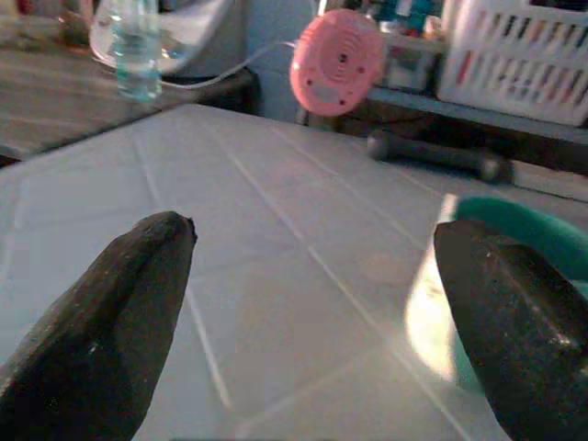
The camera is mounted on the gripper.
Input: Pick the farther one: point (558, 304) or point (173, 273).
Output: Point (173, 273)
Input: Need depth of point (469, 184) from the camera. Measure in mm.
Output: About 496 mm
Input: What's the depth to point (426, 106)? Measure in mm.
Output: About 575 mm
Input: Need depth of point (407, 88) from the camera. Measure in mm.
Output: About 596 mm
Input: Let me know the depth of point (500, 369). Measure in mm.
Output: About 71 mm
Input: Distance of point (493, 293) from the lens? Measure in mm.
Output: About 73 mm
